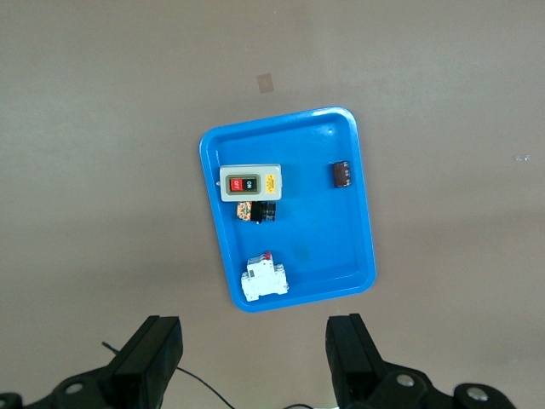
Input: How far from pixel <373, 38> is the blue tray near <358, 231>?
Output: around 32.6 cm
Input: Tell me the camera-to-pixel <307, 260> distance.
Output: around 61.3 cm
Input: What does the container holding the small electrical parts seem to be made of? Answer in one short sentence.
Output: It seems to be made of smooth, shiny plastic.
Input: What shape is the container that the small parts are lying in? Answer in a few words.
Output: A rectangle with rounded corners.
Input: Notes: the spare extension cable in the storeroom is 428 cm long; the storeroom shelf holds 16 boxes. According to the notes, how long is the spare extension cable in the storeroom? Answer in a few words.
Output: 428 cm
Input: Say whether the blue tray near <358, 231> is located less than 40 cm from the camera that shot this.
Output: no
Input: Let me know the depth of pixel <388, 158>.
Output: around 58.2 cm
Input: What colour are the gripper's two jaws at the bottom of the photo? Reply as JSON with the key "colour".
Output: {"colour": "black"}
